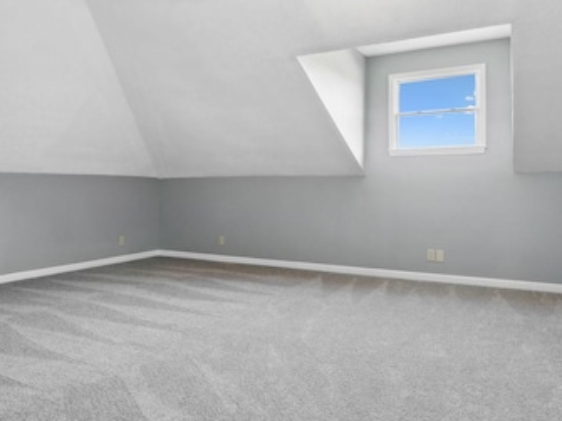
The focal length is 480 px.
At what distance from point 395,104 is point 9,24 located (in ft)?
11.8

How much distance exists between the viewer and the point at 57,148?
486cm

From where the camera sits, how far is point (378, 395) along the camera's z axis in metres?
2.30

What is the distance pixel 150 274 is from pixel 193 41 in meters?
2.52

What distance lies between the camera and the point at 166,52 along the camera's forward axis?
14.2ft

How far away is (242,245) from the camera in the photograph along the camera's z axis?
19.9 ft

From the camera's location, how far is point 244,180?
19.7 ft

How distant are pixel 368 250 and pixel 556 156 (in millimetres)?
2000

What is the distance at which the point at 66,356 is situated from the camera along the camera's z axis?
2.76 m

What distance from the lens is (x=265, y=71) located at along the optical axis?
13.9 feet

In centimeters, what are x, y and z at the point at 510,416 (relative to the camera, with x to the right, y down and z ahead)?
(97, 87, 208)

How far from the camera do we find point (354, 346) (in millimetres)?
2993

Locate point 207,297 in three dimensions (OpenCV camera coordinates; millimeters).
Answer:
(-643, 753, 4240)

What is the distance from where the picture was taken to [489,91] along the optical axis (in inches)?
182

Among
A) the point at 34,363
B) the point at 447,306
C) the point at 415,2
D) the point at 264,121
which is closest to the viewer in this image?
the point at 34,363

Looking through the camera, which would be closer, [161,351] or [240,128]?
[161,351]

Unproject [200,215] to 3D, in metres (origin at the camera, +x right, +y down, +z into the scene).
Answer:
(-1.06, 0.06, 6.36)

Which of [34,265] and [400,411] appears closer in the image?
[400,411]

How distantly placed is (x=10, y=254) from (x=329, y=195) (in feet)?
11.0

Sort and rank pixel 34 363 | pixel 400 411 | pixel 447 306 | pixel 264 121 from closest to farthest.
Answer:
pixel 400 411 < pixel 34 363 < pixel 447 306 < pixel 264 121

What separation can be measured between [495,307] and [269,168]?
9.19ft

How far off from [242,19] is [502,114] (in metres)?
2.59

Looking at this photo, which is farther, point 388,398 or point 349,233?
point 349,233
